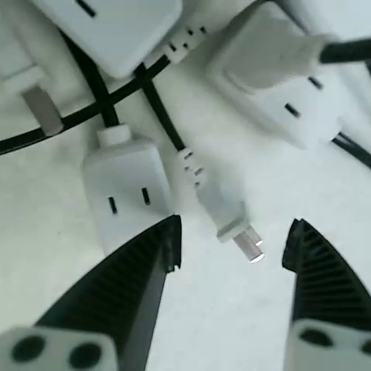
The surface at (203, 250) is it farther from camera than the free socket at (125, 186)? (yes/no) Yes
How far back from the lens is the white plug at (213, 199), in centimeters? About 15.3 centimeters
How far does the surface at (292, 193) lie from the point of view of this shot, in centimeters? About 16.6 centimeters
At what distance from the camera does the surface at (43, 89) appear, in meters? About 0.133 meters
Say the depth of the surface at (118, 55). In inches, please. About 4.3 inches
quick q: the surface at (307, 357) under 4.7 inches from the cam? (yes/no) Yes
